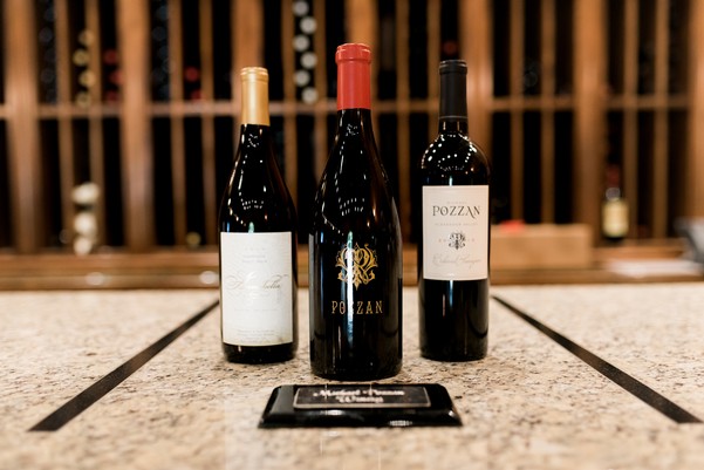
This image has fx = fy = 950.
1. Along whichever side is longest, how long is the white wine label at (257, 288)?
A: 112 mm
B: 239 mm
A: 112 mm
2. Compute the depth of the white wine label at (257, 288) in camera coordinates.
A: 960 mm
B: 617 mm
A: 960 mm
